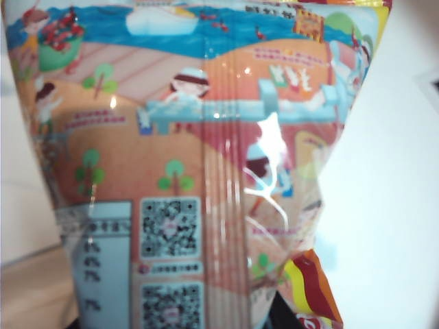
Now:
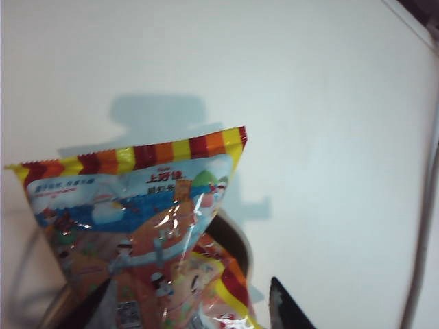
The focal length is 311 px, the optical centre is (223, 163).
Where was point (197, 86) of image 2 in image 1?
hidden
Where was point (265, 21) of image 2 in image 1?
hidden
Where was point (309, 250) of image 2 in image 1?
out of view
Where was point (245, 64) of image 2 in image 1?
hidden
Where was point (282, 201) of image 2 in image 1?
hidden
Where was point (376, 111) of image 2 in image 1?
[399, 210]
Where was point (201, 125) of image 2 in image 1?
hidden
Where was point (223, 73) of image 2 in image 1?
hidden
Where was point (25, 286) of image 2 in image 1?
out of view
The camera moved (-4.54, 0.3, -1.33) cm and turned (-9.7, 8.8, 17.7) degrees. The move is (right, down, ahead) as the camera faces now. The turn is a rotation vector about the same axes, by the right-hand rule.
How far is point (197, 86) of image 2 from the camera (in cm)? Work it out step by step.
Same point in image 1: hidden, so can't triangulate
Depth ≈ 31.6 cm
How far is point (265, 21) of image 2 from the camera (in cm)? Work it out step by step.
Same point in image 1: hidden, so can't triangulate
Depth ≈ 33.7 cm
